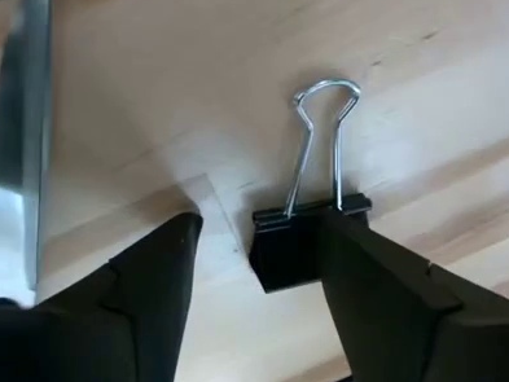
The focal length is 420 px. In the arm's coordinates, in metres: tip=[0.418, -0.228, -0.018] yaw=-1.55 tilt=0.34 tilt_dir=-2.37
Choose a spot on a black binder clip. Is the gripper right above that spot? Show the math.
Black binder clip: at (306, 246)
Where the gripper would land: (256, 230)
Offset right in the picture ≈ 0.010 m
Offset up in the picture ≈ 0.000 m
Picture right, in the arm's axes = (cos(yaw), sin(yaw)) = (cos(-1.55), sin(-1.55)) = (0.021, -1.000)
Picture up, in the arm's axes = (-sin(yaw), cos(yaw)) = (1.000, 0.021)
Move = offset right × picture right + offset up × picture up = 0.010 × (0.021, -1.000) + 0.000 × (1.000, 0.021) = (0.000, -0.010) m
Target = tip + move = (0.418, -0.228) + (0.000, -0.010) = (0.418, -0.238) m
Length of the move = √(0.000² + (-0.010)²) = 0.010 m
Lined up (within 0.02 m)? 0.010 < 0.02, so yes
